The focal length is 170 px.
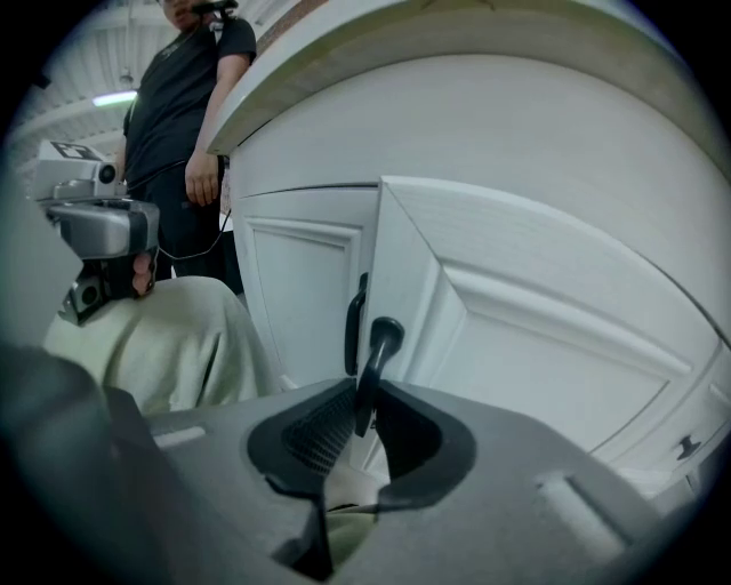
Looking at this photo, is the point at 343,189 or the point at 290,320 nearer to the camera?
the point at 343,189

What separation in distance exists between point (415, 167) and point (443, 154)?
1.7cm

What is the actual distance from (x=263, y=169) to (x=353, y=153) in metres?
0.14

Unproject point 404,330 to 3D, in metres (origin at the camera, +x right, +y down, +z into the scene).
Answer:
(0.021, 0.021, 0.095)

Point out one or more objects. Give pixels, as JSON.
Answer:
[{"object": "cabinet door", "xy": [514, 310]}]

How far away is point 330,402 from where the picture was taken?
74mm

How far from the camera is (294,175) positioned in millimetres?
139

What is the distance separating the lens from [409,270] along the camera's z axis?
8.5cm

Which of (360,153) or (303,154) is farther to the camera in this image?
(303,154)

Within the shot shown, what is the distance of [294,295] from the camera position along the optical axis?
21.4 cm

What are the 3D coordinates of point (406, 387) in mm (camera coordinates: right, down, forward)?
(21, 52, 87)

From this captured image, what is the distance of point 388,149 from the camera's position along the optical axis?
0.09 m

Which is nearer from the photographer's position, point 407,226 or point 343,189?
point 407,226

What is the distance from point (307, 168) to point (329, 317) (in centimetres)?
14.6

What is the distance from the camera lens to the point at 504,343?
0.301 ft

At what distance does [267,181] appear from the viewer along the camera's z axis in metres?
0.17

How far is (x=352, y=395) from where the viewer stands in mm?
95

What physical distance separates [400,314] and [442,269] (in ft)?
0.11
